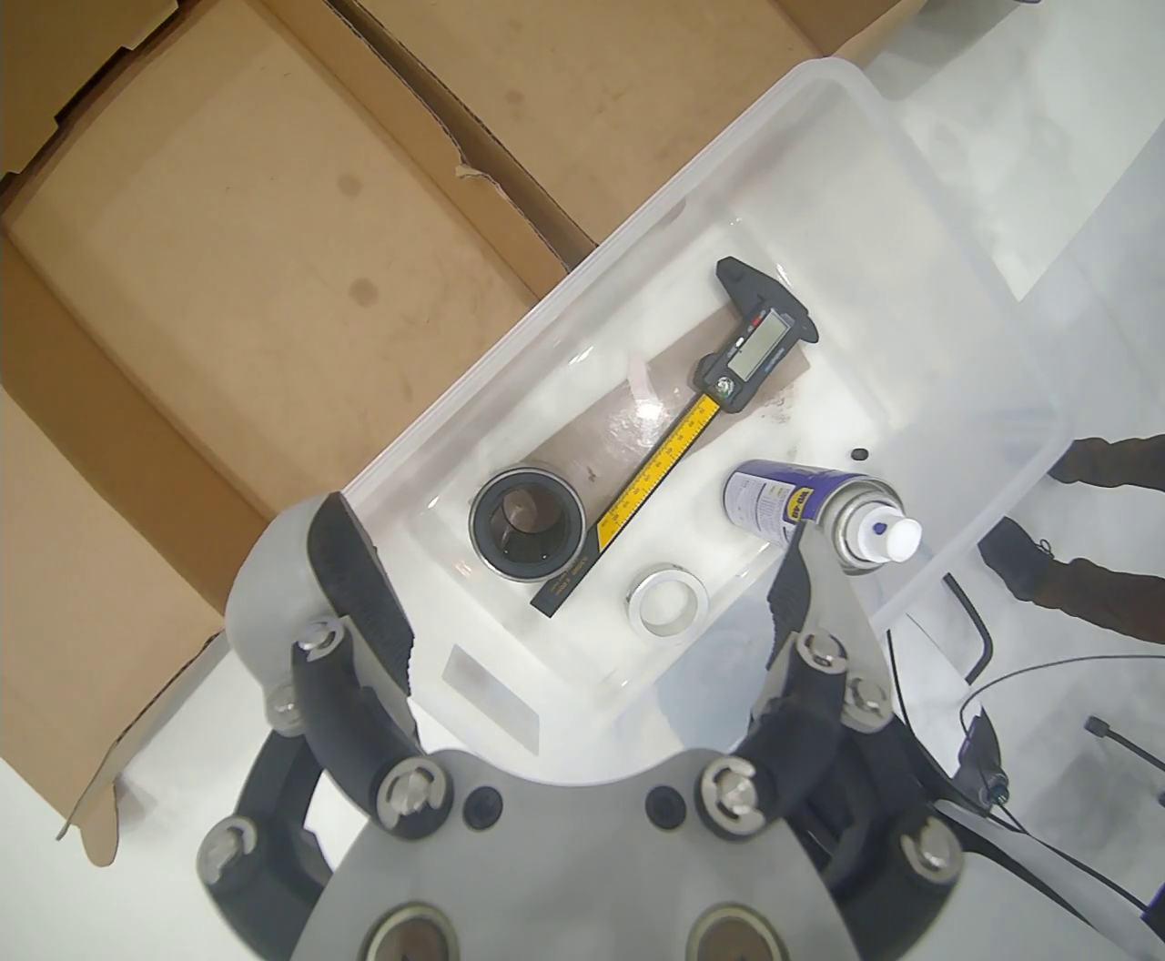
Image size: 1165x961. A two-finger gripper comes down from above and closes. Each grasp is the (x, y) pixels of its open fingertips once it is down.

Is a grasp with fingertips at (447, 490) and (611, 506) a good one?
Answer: No

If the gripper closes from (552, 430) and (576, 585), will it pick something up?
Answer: Yes

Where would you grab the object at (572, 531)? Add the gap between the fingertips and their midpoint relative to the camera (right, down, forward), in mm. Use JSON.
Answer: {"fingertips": [[455, 503], [600, 527]], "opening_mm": 76, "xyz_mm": [-21, 10, 225]}

